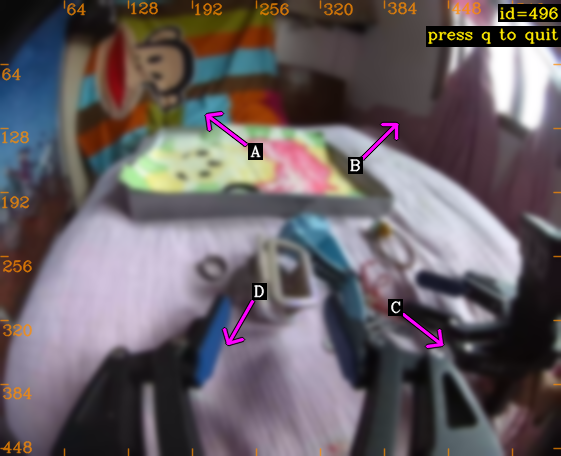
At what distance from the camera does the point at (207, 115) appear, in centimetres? 98.2
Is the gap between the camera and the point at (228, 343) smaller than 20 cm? yes
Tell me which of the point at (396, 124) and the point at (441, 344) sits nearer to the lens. point at (441, 344)
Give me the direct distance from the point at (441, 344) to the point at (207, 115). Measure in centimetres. 127.8
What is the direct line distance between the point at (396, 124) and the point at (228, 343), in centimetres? 152.3
